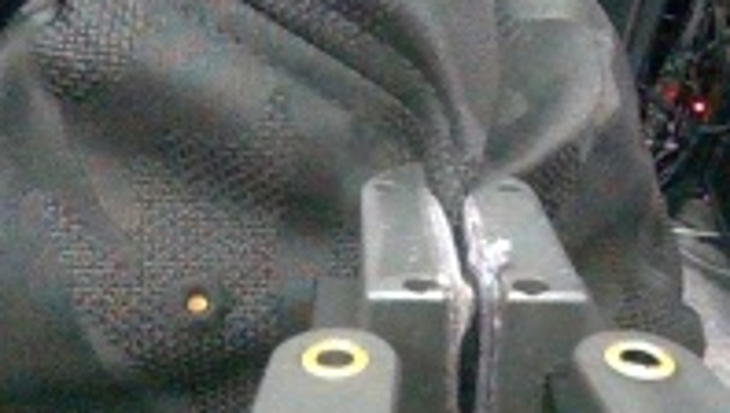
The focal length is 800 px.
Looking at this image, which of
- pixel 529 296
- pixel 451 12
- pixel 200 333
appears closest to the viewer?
pixel 529 296

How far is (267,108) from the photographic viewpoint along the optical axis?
0.379 ft

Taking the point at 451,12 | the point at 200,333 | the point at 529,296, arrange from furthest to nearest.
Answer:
the point at 451,12 → the point at 200,333 → the point at 529,296

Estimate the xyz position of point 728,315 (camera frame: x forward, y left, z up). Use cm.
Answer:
(185.6, -84.0, -25.2)

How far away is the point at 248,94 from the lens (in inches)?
4.52

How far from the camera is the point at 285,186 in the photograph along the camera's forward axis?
11.7 cm

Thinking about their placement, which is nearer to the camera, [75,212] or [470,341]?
[470,341]

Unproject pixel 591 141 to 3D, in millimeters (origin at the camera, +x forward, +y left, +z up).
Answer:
(140, -39, 11)

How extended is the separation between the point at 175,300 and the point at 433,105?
5.1 centimetres

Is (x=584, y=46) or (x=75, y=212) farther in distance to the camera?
(x=584, y=46)

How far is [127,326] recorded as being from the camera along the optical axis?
0.104 meters

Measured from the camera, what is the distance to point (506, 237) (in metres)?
0.094

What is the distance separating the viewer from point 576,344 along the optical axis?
8.3 centimetres

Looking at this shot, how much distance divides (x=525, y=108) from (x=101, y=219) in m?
0.078

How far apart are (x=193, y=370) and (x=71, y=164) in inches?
1.32

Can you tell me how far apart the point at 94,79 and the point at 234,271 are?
0.106 feet

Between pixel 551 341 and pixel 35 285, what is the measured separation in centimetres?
6.5

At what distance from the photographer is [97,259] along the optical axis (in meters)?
0.106

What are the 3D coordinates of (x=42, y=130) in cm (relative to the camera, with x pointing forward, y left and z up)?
(11.3, 4.6, 1.1)

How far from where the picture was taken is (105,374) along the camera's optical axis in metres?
0.105

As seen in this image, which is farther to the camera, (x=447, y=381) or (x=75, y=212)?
(x=75, y=212)

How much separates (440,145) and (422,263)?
0.139ft

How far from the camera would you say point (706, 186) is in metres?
2.210
